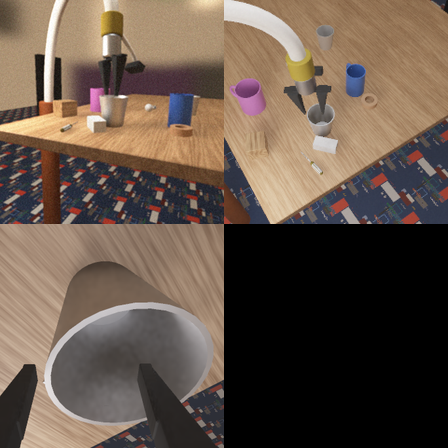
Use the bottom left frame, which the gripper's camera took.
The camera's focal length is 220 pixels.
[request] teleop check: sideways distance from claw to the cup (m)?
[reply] 0.026 m to the right
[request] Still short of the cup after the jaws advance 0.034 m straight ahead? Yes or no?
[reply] yes
